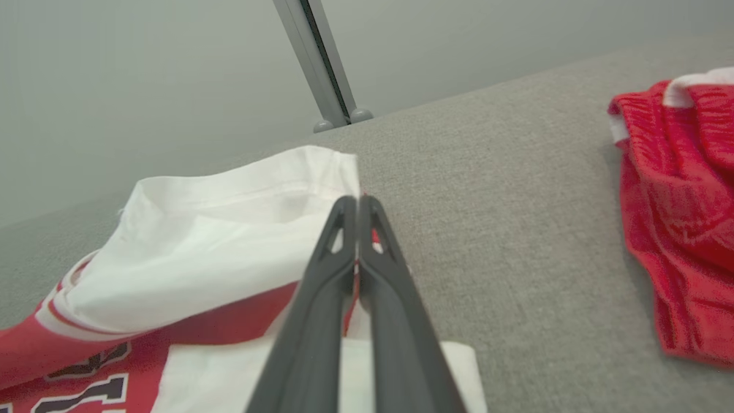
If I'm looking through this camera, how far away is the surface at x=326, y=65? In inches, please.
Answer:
23.0
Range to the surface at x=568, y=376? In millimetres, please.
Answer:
123
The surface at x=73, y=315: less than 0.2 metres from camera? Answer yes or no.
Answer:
Yes
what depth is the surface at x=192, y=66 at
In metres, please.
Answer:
0.573
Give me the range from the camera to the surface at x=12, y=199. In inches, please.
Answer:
29.9
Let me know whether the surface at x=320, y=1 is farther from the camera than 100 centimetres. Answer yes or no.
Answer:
No
